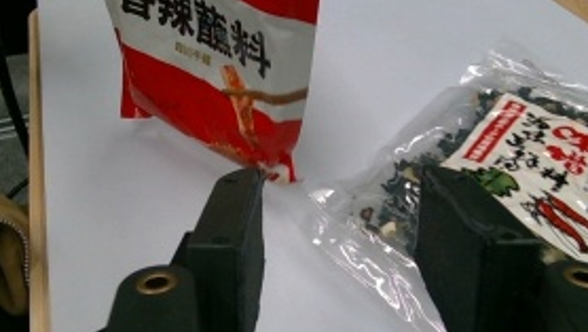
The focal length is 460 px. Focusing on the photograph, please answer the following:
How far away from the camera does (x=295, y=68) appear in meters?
0.230

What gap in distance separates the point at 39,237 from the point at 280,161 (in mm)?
159

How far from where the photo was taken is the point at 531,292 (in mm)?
70

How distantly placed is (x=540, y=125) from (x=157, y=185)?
0.876 feet

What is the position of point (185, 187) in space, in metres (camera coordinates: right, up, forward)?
(-0.072, -0.014, 0.307)

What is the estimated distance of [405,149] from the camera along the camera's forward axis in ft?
1.029

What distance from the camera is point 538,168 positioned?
0.942 feet

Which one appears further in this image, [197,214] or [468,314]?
[197,214]

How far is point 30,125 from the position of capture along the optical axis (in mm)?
362

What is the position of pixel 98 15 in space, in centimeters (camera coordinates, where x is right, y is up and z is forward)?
(-19.0, 14.6, 45.1)

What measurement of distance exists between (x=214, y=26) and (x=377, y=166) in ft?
0.453

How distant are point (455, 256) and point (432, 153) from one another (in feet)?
0.776

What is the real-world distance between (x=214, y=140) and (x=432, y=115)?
16.0 centimetres

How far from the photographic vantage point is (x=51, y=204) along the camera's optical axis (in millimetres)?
297

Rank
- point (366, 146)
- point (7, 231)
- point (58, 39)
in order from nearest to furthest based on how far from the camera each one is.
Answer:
point (7, 231)
point (366, 146)
point (58, 39)

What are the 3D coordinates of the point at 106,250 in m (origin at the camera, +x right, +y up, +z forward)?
(-0.111, -0.050, 0.273)

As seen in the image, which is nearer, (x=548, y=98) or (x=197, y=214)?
(x=197, y=214)

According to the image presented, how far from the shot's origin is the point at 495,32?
435 millimetres

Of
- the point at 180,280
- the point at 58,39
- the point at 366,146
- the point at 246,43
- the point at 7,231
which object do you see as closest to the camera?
the point at 180,280

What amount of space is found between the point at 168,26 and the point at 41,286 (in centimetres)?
16.6

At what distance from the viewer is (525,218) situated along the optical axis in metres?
0.256

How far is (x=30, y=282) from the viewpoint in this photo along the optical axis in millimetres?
267

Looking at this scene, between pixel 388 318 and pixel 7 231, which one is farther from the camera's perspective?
pixel 7 231
